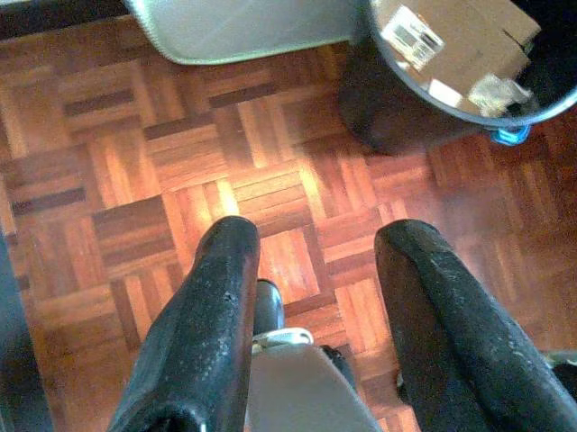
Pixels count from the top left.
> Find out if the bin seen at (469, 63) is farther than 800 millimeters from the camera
No
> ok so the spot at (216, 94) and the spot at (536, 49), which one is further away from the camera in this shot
The spot at (216, 94)
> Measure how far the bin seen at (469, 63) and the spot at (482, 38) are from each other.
32 millimeters
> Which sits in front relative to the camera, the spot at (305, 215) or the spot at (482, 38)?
The spot at (482, 38)
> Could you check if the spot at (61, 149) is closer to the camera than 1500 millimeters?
Yes
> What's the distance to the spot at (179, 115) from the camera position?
635 millimeters
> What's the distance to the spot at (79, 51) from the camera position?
625 millimeters
